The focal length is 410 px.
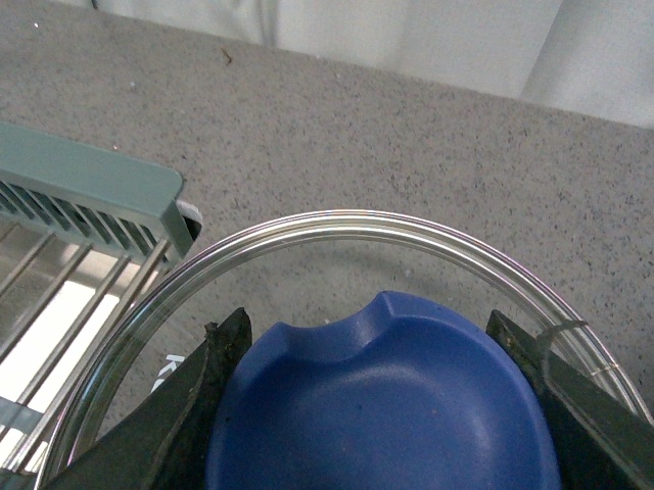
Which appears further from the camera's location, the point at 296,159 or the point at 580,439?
the point at 296,159

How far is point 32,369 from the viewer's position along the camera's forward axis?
0.25 m

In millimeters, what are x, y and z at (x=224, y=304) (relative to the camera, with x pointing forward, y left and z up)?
(210, 53, -27)

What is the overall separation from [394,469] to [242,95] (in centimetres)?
29.3

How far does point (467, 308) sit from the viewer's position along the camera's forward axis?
21.0 centimetres

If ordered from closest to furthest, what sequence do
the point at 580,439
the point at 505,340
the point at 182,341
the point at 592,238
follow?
the point at 580,439 < the point at 505,340 < the point at 182,341 < the point at 592,238

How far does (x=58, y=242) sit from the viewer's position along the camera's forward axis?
12.03 inches

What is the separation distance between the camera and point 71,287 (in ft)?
0.94

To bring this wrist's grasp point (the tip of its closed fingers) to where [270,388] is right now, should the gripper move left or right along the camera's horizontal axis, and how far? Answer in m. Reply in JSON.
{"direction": "left", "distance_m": 0.021}

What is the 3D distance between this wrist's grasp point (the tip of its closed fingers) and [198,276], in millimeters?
63

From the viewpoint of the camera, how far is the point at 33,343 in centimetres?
26.1

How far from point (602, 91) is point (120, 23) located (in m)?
0.41

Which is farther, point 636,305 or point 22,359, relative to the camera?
point 22,359

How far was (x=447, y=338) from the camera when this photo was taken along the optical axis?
8.1 centimetres

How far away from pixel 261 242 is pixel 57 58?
0.32 metres

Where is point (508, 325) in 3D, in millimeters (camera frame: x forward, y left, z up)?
(94, -42, -17)

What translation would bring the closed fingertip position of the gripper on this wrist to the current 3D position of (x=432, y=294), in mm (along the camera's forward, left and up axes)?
(113, -46, -4)

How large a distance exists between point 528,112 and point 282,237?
0.832ft

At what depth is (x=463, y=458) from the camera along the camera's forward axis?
7.6cm

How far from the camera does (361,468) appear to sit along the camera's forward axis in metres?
0.08

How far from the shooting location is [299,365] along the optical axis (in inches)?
3.19

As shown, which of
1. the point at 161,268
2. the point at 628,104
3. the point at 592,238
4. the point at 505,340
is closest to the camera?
the point at 505,340

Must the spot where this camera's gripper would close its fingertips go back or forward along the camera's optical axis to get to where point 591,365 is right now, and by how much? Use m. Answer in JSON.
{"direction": "forward", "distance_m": 0.020}

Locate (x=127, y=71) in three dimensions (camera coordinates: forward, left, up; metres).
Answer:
(0.325, 0.160, 0.145)

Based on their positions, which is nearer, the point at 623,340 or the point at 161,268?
the point at 623,340

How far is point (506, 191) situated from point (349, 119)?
0.12m
